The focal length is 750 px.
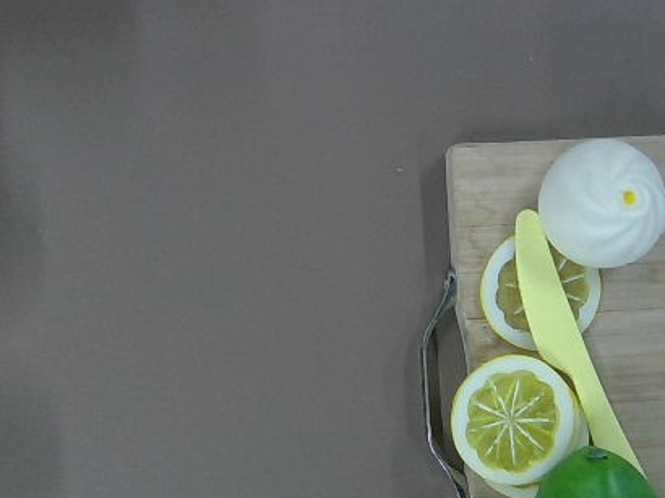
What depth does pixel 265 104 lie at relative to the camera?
1.211 feet

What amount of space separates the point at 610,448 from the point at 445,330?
0.094 metres

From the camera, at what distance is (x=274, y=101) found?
0.369 m

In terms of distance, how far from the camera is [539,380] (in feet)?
1.107

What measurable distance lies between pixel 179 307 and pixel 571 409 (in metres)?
0.189

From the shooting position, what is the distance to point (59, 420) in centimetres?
36.0

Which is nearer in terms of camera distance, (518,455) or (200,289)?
(518,455)

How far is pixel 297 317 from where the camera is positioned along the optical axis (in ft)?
1.200

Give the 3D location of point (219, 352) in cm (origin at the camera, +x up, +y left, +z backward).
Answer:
(-5.0, 5.4, -36.4)

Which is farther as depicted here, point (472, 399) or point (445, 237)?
point (445, 237)

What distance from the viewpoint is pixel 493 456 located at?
33.6 centimetres

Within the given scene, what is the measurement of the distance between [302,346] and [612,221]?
0.154m

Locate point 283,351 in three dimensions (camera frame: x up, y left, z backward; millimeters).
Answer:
(-49, 24, -365)

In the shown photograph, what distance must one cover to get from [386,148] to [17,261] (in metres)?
0.183

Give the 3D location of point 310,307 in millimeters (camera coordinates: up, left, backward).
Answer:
(-28, 10, -366)

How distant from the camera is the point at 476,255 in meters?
0.355

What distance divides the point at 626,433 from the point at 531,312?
7.8 cm

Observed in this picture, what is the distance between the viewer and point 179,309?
364 mm

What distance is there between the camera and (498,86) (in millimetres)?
374

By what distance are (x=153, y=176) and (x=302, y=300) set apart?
0.304 feet
